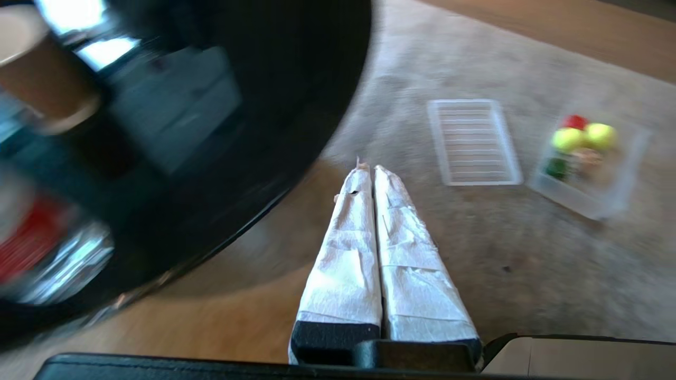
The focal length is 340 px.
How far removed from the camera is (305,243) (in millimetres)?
798

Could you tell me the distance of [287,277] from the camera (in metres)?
0.762

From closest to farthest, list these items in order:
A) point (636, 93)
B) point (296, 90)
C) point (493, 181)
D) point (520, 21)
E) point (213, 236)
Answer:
point (213, 236)
point (296, 90)
point (493, 181)
point (636, 93)
point (520, 21)

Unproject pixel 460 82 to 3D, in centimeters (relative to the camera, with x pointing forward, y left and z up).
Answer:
(102.8, -36.9, 34.0)

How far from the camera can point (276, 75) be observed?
43.7 centimetres

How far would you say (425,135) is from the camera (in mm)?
937

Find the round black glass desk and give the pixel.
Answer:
(295, 131)

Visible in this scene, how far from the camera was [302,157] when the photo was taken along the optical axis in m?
0.376

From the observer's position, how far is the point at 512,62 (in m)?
1.068

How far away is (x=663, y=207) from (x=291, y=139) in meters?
0.968

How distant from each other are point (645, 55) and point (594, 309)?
885 mm

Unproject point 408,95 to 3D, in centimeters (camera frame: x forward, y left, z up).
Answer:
(100.4, -20.7, 29.3)

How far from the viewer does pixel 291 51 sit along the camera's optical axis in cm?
45.6

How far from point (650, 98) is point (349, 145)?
90.4cm

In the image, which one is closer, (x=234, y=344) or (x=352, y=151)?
(x=234, y=344)

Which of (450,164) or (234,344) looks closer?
(234,344)

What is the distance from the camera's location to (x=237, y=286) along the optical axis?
2.471 feet

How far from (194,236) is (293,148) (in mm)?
138
